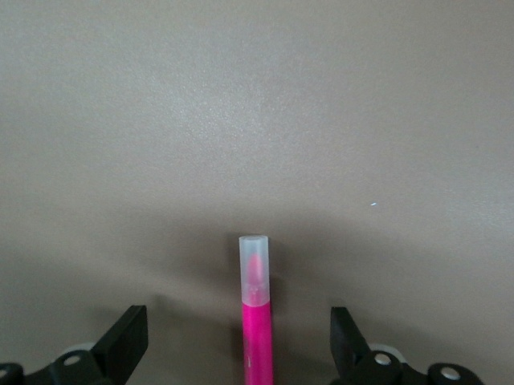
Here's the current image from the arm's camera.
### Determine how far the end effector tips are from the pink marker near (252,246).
Approximately 3.7 cm.

